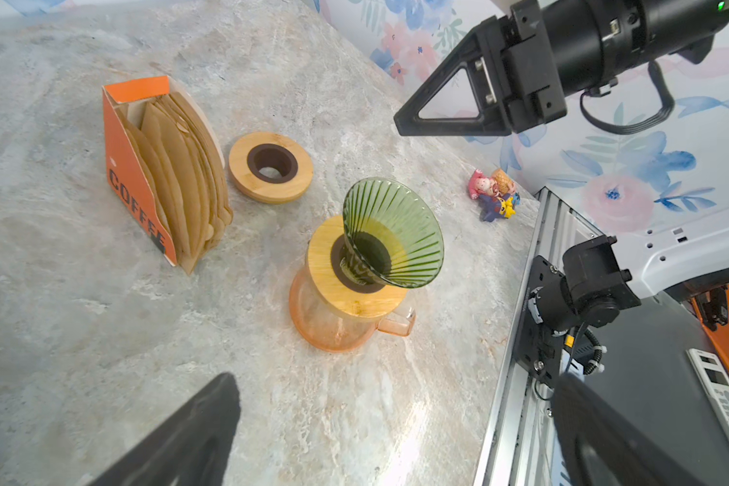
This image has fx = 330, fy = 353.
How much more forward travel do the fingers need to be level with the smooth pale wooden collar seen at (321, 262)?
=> 17.3 centimeters
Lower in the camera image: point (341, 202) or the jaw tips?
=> the jaw tips
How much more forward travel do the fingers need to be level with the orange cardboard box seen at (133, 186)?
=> 21.5 centimeters
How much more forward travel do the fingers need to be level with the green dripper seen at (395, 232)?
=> 20.0 centimeters
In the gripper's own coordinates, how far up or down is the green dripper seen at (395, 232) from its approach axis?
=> 7.3 centimeters down
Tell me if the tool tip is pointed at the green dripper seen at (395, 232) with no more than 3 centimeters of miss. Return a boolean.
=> false
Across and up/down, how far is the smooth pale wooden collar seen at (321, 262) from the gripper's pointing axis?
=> 6.6 centimeters left, 8.5 centimeters down
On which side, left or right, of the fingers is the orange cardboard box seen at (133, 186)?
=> left
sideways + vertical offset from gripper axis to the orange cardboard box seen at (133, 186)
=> 24.0 centimeters left, 3.4 centimeters down
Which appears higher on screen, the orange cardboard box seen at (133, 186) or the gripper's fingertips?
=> the orange cardboard box seen at (133, 186)
